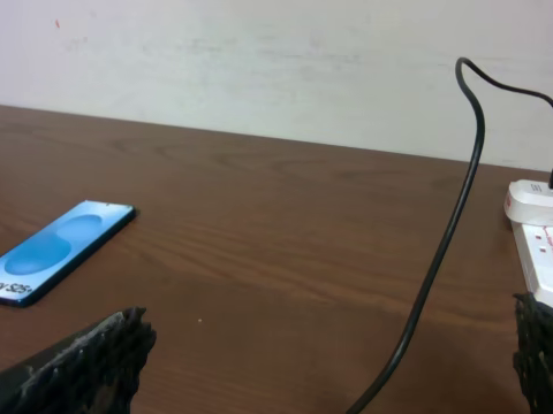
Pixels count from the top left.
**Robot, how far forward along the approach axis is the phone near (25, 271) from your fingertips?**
The phone near (25, 271) is 20.9 cm ahead.

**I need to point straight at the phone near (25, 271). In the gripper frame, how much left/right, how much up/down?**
It's 27.4 cm left and 12.5 cm down.

